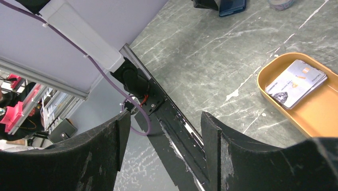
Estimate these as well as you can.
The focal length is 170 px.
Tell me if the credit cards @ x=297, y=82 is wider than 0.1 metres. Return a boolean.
false
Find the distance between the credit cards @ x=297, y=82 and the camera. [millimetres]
322
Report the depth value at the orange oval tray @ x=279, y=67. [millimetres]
358
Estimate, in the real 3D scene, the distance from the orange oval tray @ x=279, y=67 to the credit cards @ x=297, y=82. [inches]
2.0
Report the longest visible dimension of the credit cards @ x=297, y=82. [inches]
3.4
